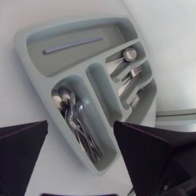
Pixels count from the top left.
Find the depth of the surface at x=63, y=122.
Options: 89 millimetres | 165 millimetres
165 millimetres
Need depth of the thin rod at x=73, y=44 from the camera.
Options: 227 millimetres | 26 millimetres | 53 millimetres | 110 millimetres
227 millimetres
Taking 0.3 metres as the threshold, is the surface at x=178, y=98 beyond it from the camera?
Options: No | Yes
Yes
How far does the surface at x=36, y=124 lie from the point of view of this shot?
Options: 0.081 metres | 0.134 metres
0.081 metres
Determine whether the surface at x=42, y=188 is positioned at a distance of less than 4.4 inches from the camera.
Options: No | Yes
No
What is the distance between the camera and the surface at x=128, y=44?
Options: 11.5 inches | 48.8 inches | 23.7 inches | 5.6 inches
11.5 inches
